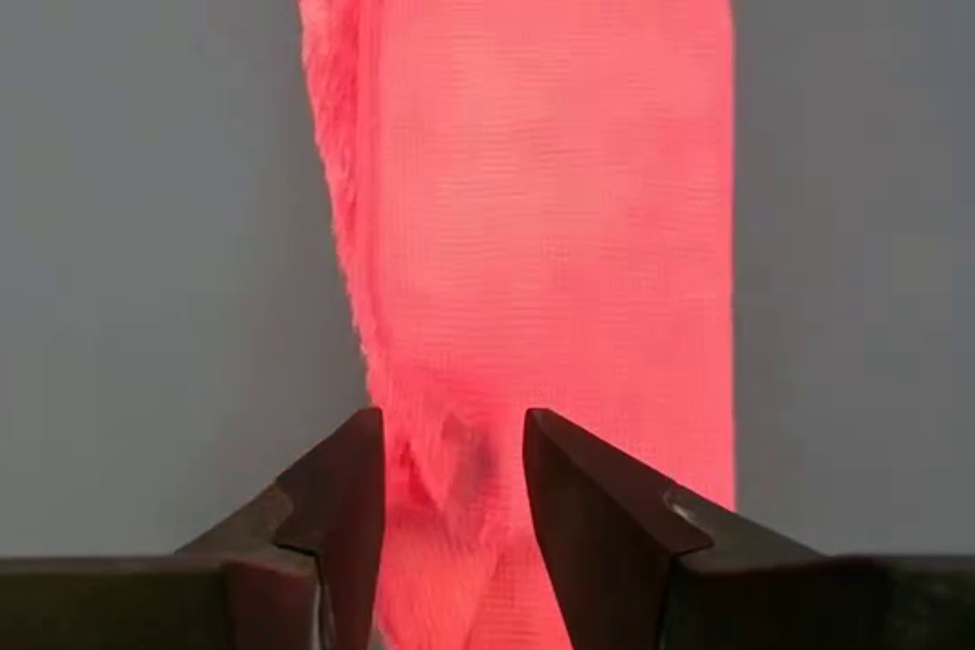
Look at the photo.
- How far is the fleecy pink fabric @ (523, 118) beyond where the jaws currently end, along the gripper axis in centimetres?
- approx. 6.6 cm
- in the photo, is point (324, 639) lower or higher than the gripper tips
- lower
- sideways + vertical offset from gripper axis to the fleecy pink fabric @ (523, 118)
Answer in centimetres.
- right by 2.1 cm; up by 5.6 cm
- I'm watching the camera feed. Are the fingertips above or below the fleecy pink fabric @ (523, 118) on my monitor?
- below
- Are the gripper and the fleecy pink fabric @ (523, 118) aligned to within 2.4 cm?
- no
